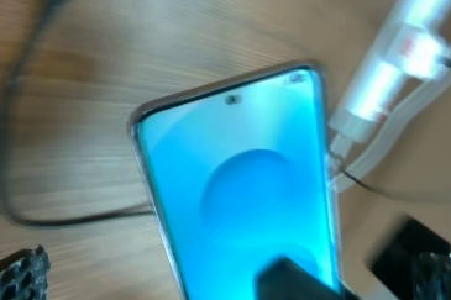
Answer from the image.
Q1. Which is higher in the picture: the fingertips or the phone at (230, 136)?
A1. the phone at (230, 136)

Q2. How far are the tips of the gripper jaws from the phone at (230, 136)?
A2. 2.3 in

